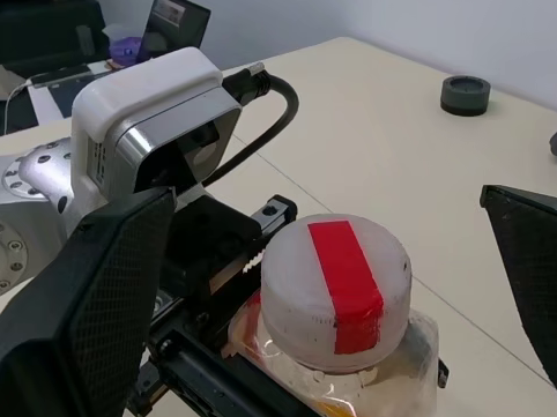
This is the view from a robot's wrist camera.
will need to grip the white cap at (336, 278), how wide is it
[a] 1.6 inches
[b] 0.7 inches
a
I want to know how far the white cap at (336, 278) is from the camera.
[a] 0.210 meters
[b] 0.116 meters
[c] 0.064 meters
b
